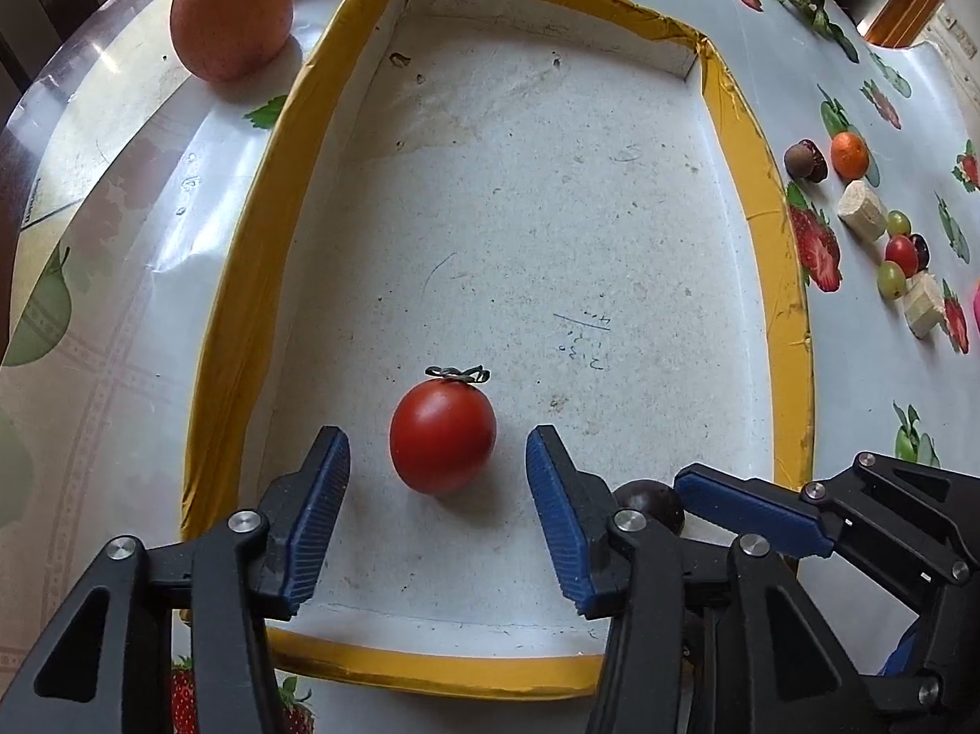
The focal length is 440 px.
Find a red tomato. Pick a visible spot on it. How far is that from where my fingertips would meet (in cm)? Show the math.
Where the fingertips would meet: pixel (435, 437), depth ≈ 13.1 cm
Red tomato: pixel (444, 429), depth ≈ 11.2 cm
Forward = object depth - fingertip depth = 11.2 - 13.1 = -1.9 cm
Right of the fingertips ≈ 0.2 cm
Down from the fingertips ≈ -0.7 cm
Straight-line distance = sqrt(forward^2 + right^2 + down^2) = sqrt((-1.9)^2 + 0.2^2 + (-0.7)^2) = 2.0 cm
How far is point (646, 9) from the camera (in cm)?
18.0
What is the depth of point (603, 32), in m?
0.198
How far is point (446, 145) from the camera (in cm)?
17.5
